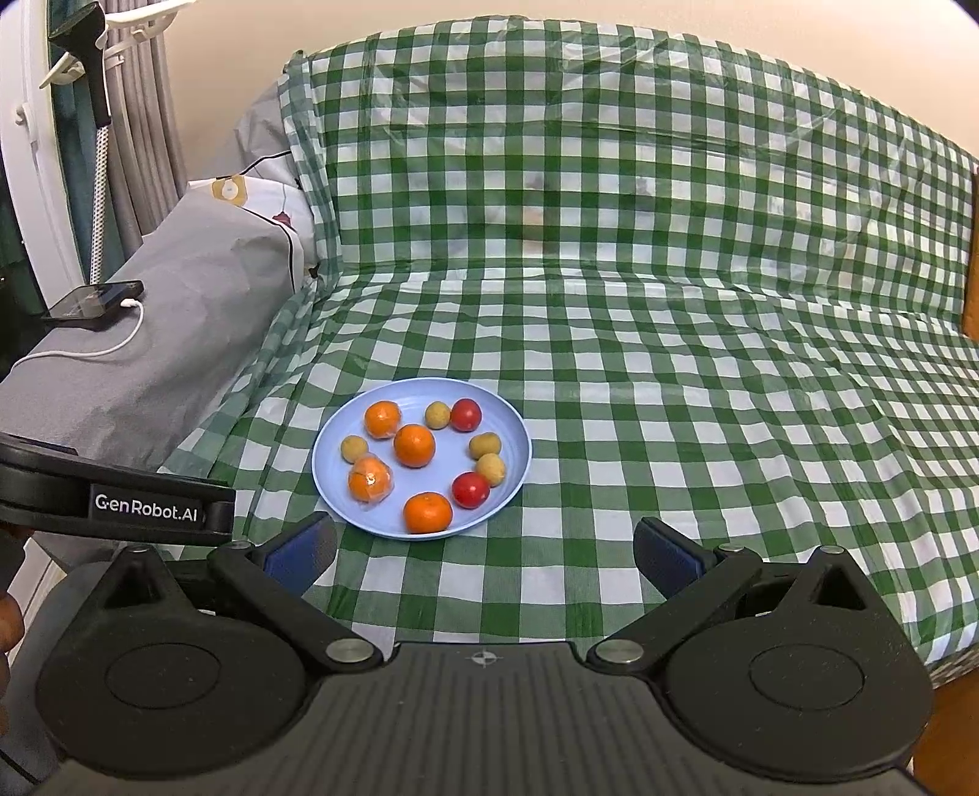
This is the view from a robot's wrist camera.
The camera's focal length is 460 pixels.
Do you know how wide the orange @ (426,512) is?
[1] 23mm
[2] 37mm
2
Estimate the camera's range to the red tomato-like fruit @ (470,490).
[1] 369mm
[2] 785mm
1
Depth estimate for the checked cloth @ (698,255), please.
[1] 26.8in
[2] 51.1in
1
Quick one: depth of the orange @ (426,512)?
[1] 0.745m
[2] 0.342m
2
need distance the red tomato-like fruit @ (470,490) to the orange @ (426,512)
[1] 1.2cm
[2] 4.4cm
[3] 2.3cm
2
